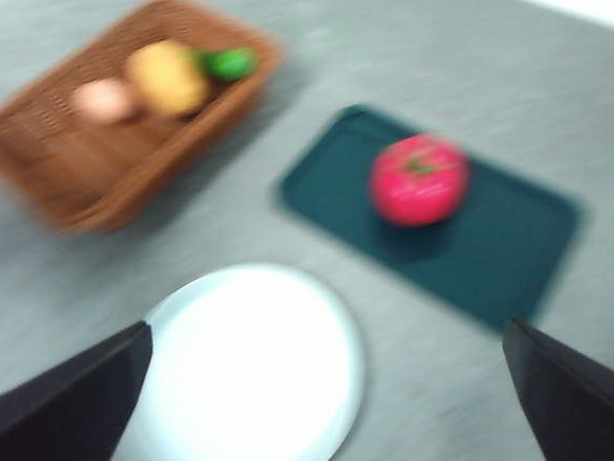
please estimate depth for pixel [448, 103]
About 529 mm.
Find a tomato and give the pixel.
[420, 179]
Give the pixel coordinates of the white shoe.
I don't see any white shoe in this image.
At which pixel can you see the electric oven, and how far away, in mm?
The camera can't see the electric oven from here.
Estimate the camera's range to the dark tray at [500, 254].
Depth: 426 mm.
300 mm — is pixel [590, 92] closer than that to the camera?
No
